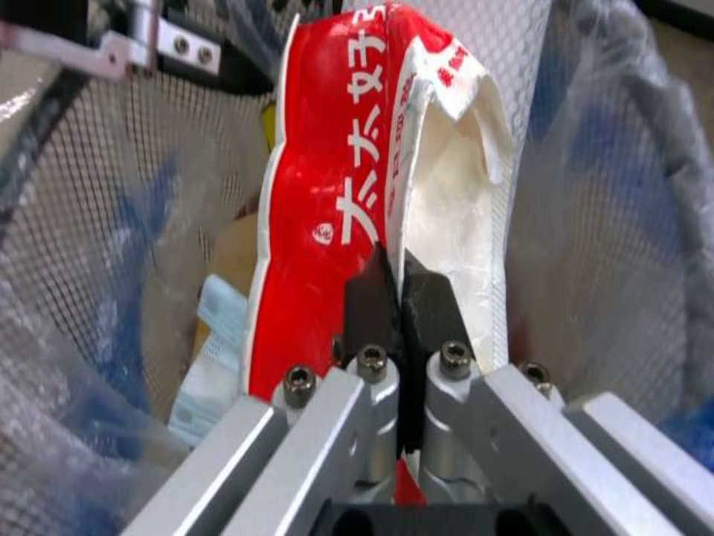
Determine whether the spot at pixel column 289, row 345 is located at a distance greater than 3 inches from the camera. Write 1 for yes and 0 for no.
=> 1
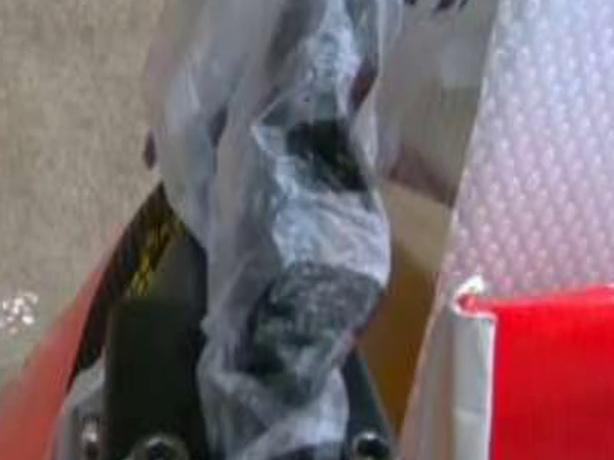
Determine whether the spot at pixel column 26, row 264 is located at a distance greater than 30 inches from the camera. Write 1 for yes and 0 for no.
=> 0
